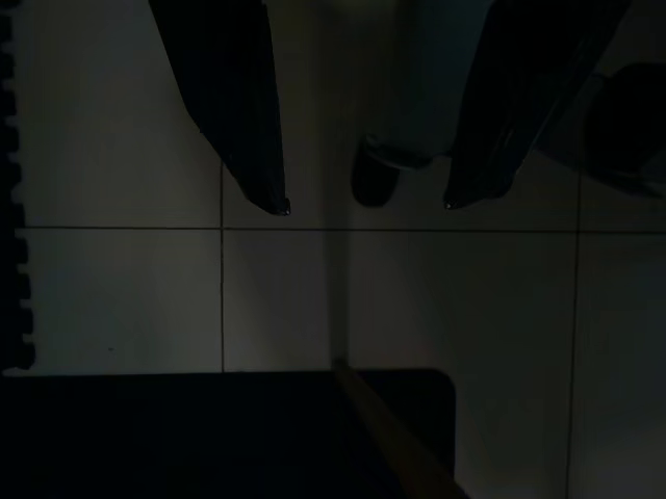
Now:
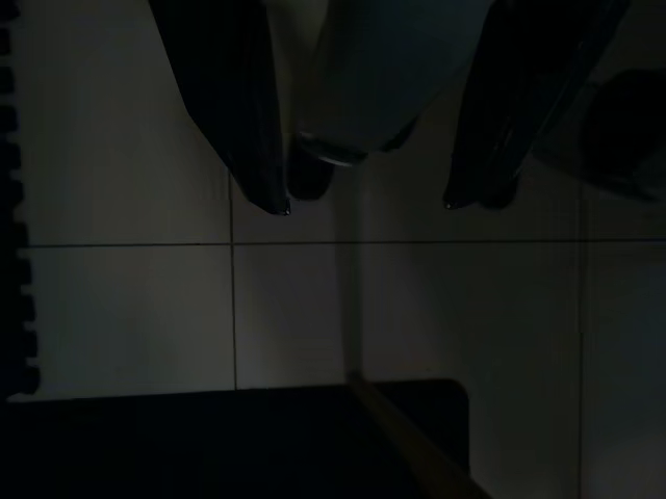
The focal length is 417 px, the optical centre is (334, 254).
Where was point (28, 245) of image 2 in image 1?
[25, 226]
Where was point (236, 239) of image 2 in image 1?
[226, 224]
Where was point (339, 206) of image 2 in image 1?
[329, 193]
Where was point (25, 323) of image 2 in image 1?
[21, 301]
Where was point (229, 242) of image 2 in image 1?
[219, 227]
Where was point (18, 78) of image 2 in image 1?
[17, 63]
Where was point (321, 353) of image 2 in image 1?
[307, 340]
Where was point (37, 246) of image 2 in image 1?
[34, 227]
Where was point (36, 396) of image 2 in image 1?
[32, 371]
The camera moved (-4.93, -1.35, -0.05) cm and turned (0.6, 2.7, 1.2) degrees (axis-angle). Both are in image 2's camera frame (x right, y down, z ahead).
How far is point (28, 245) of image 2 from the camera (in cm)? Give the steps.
Same point in image 1: (25, 226)
Lens distortion: small
Without the rotation = (25, 226) rotated by (-0.6, -2.7, -1.2) degrees = (-7, 236)
Shift in x = -7 - 28 = -35 px
Pixels from centre = -7 - 334 = -341 px
Depth = (focal length · move right - pixels from centre · move ahead) / shift = (417 · (-4.93) - (-341) · (-0.05)) / (-35) = (-2055.81 - 17.05) / (-35) = -2072.86 / (-35) = 59.2 cm
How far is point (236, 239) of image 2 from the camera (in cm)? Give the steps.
Same point in image 1: (226, 224)
Lens distortion: small
Without the rotation = (226, 224) rotated by (-0.6, -2.7, -1.2) degrees = (204, 231)
Shift in x = 204 - 236 = -32 px
Pixels from centre = 204 - 334 = -130 px
Depth = (focal length · move right - pixels from centre · move ahead) / shift = (417 · (-4.93) - (-130) · (-0.05)) / (-32) = (-2055.81 - 6.5) / (-32) = -2062.31 / (-32) = 64.4 cm
